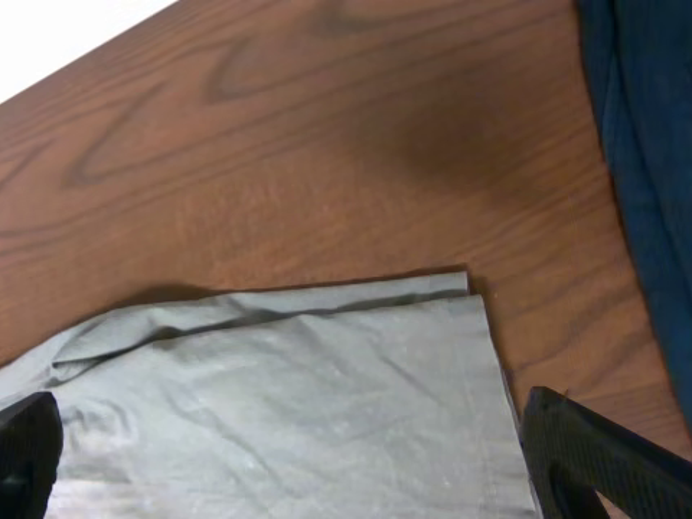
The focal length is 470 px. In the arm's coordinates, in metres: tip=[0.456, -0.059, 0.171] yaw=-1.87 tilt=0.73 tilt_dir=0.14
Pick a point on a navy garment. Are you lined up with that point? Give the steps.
Navy garment: pixel (668, 49)
Going straight down, the gripper lands at: (401, 387)
Error right in the picture ≈ 0.142 m
Error up in the picture ≈ 0.168 m
Picture right, in the arm's axes = (cos(yaw), sin(yaw)) = (cos(-1.87), sin(-1.87)) = (-0.295, -0.956)
Picture up, in the arm's axes = (-sin(yaw), cos(yaw)) = (0.956, -0.295)
Move = error right · picture right + error up · picture up = 0.142 · (-0.295, -0.956) + 0.168 · (0.956, -0.295) = (0.119, -0.185) m
Goal = tip + move = (0.456, -0.059) + (0.119, -0.185) = (0.575, -0.244) m
Length of the move = √(0.119² + (-0.185)²) = 0.220 m
Lined up (within 0.02 m)? 0.220 ≥ 0.02, so no
